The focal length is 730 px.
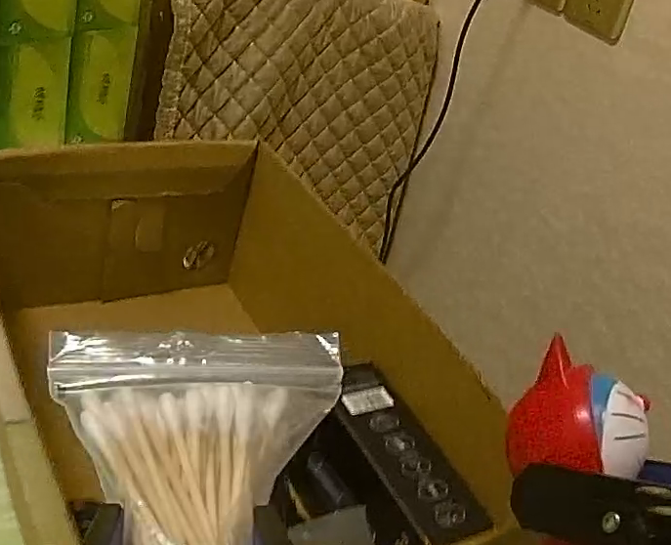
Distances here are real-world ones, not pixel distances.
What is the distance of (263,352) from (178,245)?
362 millimetres

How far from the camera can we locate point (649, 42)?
72.4 centimetres

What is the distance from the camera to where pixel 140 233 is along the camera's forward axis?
0.498m

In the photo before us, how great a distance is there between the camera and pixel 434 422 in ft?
1.261

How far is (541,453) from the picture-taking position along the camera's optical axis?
198 millimetres

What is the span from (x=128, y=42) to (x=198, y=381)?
588mm

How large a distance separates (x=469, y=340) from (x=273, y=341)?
2.780 feet

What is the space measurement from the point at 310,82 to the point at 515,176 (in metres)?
0.281

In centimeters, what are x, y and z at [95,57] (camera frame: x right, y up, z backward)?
(-22.0, 20.9, -64.7)

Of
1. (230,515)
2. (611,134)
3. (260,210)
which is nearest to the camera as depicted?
(230,515)

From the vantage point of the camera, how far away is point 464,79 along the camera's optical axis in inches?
37.58

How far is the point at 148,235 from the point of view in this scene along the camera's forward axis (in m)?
0.504

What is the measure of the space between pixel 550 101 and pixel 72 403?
798 mm

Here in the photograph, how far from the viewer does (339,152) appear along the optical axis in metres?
0.956

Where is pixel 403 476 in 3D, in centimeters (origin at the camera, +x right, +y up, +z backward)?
(3.6, -9.9, -35.2)

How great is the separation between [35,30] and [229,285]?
281 mm

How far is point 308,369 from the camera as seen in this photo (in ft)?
0.584

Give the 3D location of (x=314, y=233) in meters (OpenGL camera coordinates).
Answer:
(-0.013, 0.025, -0.468)

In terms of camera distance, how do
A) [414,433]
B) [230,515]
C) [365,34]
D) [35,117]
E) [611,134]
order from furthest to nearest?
[365,34] → [611,134] → [35,117] → [414,433] → [230,515]

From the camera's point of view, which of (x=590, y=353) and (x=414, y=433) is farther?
(x=590, y=353)

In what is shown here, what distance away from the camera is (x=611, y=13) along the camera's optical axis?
756 millimetres

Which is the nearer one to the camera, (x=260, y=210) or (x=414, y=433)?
(x=414, y=433)
